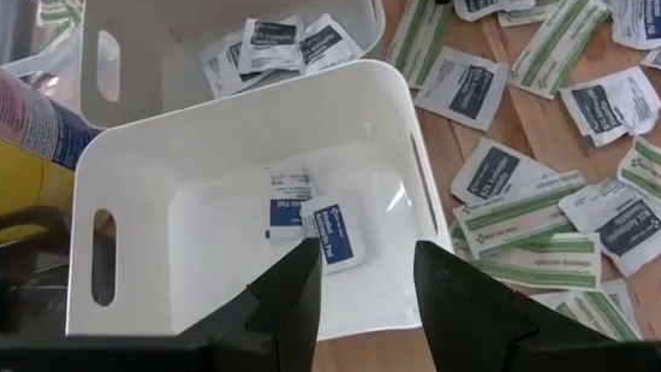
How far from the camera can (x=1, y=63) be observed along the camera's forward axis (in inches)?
14.35

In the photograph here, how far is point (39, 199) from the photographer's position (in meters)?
0.246

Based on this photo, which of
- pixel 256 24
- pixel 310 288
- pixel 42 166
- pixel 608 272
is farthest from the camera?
pixel 256 24

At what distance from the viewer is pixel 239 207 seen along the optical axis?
282mm

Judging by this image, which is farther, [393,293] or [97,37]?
[97,37]

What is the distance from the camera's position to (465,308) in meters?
0.073

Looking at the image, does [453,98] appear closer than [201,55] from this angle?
Yes

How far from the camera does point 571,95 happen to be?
0.259 m

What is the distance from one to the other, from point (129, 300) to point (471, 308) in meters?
0.228

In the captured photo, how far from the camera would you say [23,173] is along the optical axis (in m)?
0.233

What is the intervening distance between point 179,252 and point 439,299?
23.9 cm

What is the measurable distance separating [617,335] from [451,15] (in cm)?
24.4

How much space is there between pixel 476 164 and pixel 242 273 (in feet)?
0.574

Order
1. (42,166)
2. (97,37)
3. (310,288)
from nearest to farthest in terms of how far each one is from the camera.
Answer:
1. (310,288)
2. (42,166)
3. (97,37)

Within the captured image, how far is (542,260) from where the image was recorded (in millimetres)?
226

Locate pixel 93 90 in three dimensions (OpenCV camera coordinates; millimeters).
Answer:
(-155, -62, 258)

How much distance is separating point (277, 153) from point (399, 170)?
3.41 inches

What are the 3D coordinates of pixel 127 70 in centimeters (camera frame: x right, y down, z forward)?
(-15.3, -8.7, 29.8)

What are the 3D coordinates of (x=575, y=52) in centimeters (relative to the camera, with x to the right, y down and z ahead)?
(17.2, -9.4, 26.9)

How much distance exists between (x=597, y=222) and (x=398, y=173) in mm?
124

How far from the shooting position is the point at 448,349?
8.2 cm

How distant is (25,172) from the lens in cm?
23.4

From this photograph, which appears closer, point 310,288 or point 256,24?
point 310,288
